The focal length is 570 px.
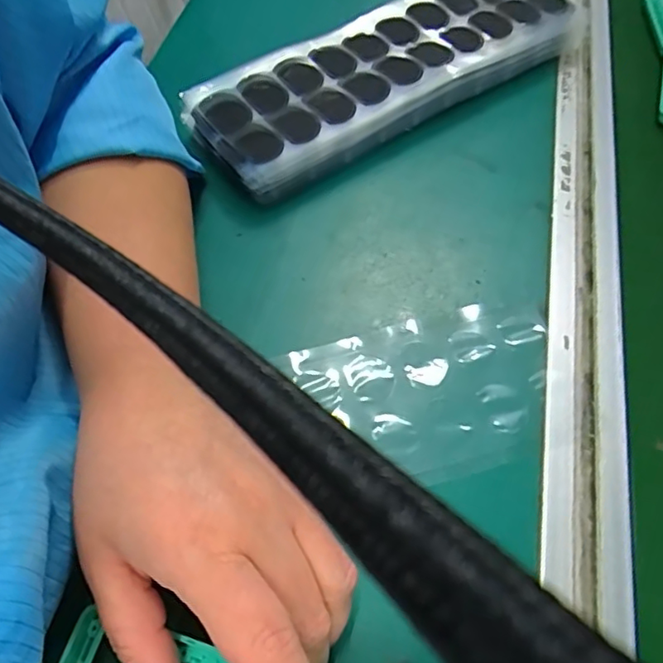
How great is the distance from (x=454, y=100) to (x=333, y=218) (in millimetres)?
130

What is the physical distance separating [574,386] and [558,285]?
2.46 inches

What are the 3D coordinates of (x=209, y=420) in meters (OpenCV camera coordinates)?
(-0.049, 0.036, 0.221)

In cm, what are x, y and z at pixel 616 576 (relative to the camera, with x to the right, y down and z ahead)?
(11.8, 10.2, 24.5)

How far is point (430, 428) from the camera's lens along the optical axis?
0.28 metres

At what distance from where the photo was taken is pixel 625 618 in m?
0.24

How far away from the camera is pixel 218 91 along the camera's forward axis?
367 millimetres

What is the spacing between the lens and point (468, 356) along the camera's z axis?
30.1 cm

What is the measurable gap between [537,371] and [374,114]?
0.610 ft

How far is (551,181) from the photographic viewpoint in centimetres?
36.7

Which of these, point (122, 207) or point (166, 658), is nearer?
point (166, 658)

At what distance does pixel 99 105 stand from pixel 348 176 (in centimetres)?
16.1

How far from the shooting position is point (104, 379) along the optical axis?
0.22 m

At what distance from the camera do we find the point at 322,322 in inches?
12.11

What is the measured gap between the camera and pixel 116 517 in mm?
188

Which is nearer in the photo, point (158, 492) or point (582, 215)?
point (158, 492)

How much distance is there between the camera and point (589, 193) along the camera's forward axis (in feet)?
1.18

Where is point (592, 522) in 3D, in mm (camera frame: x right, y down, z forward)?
(114, 85, 259)

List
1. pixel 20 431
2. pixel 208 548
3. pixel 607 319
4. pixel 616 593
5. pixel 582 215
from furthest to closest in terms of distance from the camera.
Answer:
pixel 582 215 → pixel 607 319 → pixel 616 593 → pixel 20 431 → pixel 208 548

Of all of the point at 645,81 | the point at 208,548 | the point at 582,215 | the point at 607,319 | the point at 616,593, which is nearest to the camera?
the point at 208,548

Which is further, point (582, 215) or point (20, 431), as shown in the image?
point (582, 215)

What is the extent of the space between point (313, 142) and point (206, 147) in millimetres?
72

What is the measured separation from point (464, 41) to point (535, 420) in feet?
0.97
